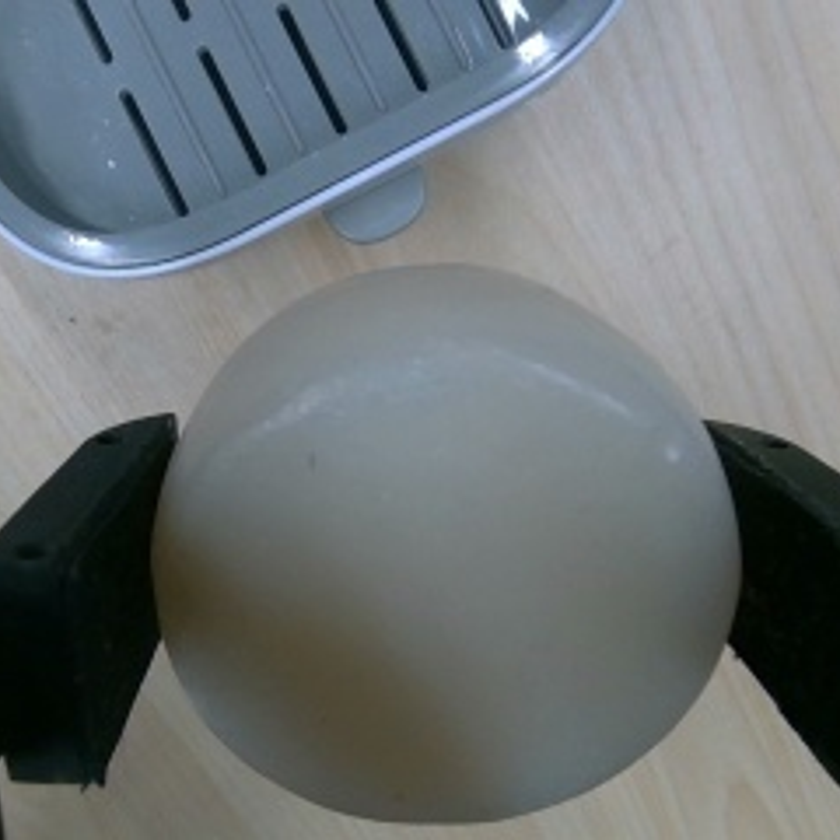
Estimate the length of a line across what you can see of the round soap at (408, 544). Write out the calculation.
Real size ≈ 6.2 cm
Edges: (155, 544), (736, 544)
Size in pixels = 736 - 155 = 581 px
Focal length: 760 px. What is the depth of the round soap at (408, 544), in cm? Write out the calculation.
Distance from the camera = focal length * real size / size in pixels = 760 * 6.2 / 581 = 8.1 cm
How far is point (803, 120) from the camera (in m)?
0.185
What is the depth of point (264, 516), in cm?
7.6
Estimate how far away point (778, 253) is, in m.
0.195
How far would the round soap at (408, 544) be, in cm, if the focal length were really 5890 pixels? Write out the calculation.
Distance from the camera = focal length * real size / size in pixels = 5890 * 6.2 / 581 = 62.9 cm
